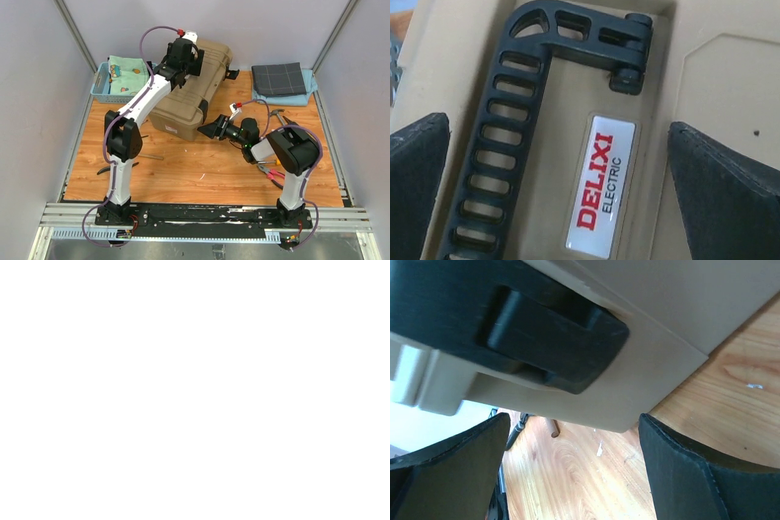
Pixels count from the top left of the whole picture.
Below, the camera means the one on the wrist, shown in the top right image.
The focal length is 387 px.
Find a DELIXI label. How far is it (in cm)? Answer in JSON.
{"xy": [605, 185], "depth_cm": 15.7}
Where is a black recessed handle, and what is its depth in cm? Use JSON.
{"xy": [518, 156], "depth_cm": 15.3}
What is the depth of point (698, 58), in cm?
15.7
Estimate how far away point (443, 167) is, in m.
0.145
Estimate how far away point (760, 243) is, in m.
0.080
